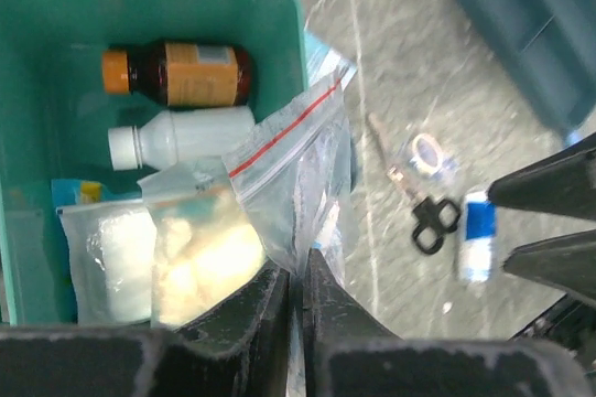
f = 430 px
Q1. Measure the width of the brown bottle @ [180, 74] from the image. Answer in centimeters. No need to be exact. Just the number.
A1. 4

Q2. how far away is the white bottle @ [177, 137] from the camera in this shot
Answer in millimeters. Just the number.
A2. 292

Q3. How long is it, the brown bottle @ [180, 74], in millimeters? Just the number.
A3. 100

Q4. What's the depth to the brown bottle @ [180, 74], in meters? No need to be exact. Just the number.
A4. 0.29

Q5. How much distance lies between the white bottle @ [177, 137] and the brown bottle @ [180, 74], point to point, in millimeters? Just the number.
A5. 43

